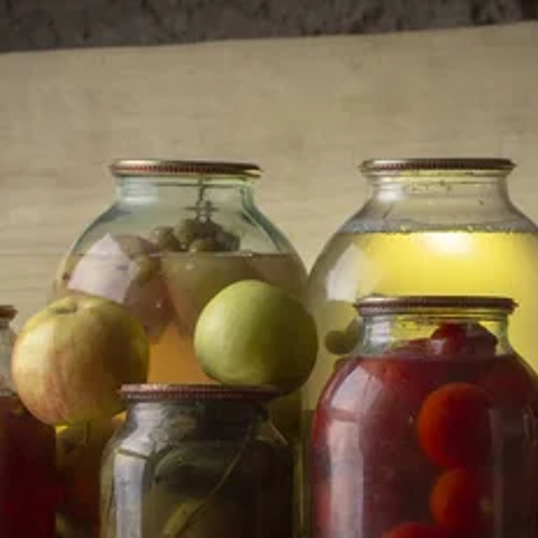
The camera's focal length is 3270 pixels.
Estimate the distance from the camera to the jar of red tomato at (441, 473). [feet] Number only.

5.8

need distance the gold metal lid at (196, 392) to the glass jar at (168, 296)
[feet] Number only.

0.4

